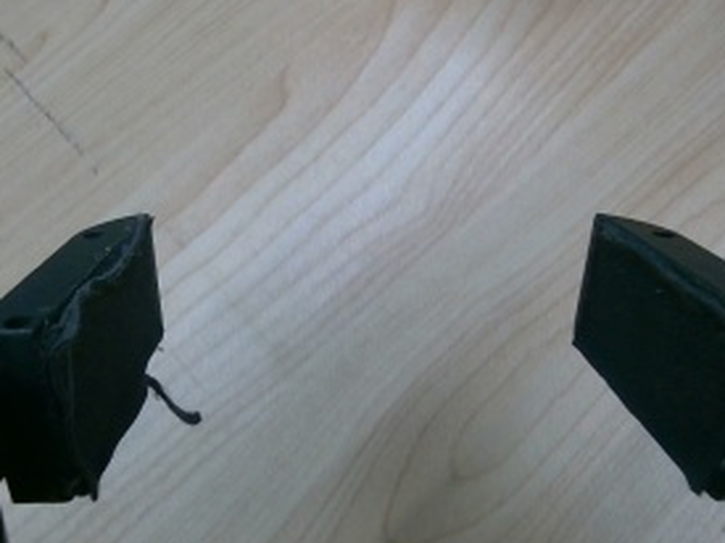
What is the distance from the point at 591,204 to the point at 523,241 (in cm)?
2.2

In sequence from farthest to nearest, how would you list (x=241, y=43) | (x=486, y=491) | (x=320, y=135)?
(x=241, y=43) > (x=320, y=135) > (x=486, y=491)

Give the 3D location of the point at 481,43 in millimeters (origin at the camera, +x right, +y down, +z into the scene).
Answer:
(39, -75, 190)

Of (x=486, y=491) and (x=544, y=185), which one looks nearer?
(x=486, y=491)

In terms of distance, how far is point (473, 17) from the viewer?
0.639 ft

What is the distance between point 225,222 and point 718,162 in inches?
5.55

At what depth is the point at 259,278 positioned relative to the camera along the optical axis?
0.165 meters

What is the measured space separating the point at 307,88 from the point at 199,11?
0.063 meters

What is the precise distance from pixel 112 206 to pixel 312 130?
7.0 centimetres

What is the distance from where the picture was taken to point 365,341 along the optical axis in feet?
0.502

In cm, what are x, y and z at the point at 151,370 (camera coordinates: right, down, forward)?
(-5.9, 2.8, 15.7)

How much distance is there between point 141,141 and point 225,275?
0.209ft

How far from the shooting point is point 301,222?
0.558 feet

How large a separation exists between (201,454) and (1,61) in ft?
0.596

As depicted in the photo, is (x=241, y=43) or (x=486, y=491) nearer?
(x=486, y=491)

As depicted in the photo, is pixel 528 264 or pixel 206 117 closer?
pixel 528 264

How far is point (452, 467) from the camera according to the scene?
5.43 inches

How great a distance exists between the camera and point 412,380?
14.7cm

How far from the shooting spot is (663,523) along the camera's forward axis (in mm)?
128

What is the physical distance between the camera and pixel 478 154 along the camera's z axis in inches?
6.78

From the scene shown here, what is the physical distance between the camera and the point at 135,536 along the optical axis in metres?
0.139

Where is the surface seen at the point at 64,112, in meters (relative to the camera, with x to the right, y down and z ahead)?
(-0.109, -0.059, 0.202)

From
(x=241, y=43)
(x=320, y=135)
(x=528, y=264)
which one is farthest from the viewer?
(x=241, y=43)
